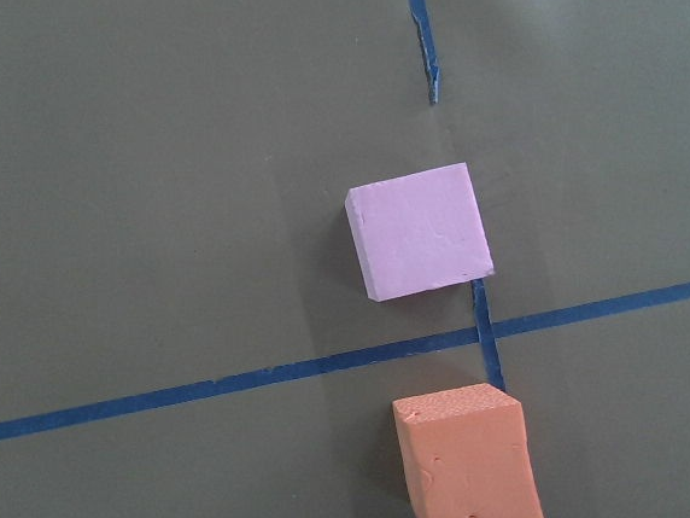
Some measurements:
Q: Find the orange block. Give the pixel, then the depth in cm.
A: [466, 460], 28.0 centimetres
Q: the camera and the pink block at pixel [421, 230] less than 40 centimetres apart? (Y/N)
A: Y
